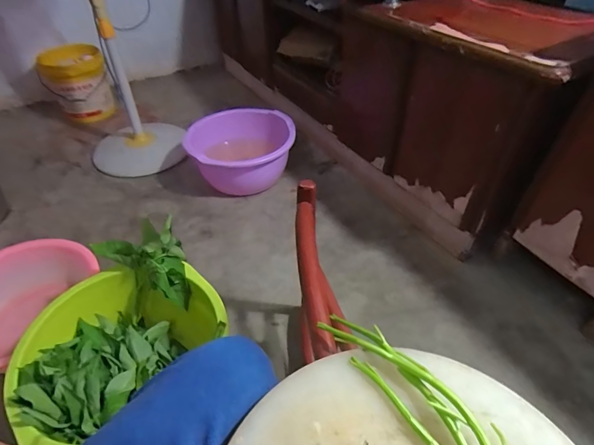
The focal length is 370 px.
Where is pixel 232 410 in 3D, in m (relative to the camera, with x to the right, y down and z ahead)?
(-0.070, 0.205, 0.395)

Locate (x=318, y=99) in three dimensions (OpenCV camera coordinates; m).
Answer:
(0.083, -0.479, 1.484)

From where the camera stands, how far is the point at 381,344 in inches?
17.07

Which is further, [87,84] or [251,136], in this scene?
[87,84]

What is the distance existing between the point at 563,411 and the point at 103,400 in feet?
2.97

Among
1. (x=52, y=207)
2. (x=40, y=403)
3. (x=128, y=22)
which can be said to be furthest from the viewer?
(x=128, y=22)

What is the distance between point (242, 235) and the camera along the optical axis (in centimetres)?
117.4

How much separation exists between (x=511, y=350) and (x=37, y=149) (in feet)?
6.12

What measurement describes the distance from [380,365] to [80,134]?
1655mm

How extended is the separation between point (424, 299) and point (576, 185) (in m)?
0.42

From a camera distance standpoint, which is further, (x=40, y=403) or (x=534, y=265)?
(x=534, y=265)

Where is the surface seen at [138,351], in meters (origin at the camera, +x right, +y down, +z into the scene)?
(-0.342, 0.277, 0.777)

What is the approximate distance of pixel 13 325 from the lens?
89.1 centimetres

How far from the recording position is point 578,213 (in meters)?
0.78

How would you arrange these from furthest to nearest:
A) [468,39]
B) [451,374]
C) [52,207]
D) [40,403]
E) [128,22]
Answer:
[128,22] > [52,207] > [468,39] > [40,403] > [451,374]

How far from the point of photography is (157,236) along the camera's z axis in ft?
2.47

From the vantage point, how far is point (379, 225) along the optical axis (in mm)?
1239

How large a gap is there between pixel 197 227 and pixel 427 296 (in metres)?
0.73

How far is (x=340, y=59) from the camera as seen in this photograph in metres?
1.30

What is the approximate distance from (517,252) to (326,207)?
61.9 centimetres

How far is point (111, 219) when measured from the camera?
1.23 meters

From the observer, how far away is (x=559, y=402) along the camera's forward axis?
2.567 feet

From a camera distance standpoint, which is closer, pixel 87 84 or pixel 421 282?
pixel 421 282
